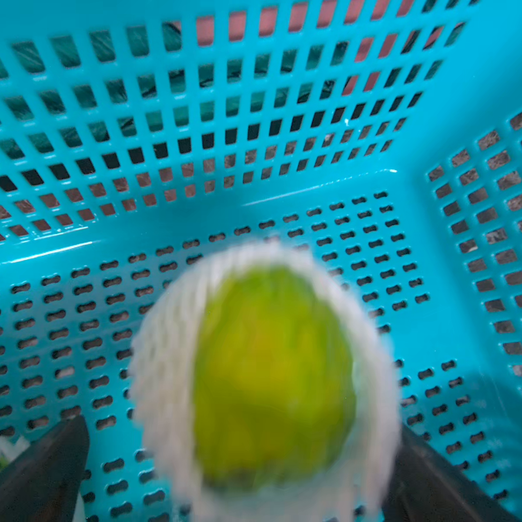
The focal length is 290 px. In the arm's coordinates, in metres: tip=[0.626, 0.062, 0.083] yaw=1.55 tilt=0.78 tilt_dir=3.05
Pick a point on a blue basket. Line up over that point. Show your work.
Blue basket: at (47, 149)
Spot straight below the gripper: (218, 412)
Error right in the picture ≈ -0.071 m
Error up in the picture ≈ 0.095 m
Picture right, in the arm's axes = (cos(yaw), sin(yaw)) = (cos(1.55), sin(1.55)) = (0.021, 1.000)
Picture up, in the arm's axes = (-sin(yaw), cos(yaw)) = (-1.000, 0.021)
Move = error right × picture right + error up × picture up = -0.071 × (0.021, 1.000) + 0.095 × (-1.000, 0.021) = (-0.096, -0.069) m
New position = tip + move = (0.626, 0.062) + (-0.096, -0.069) = (0.530, -0.007) m
Distance to move = √((-0.096)² + (-0.069)²) = 0.118 m
Lined up already (within 0.02 m)? 0.118 ≥ 0.02, so no
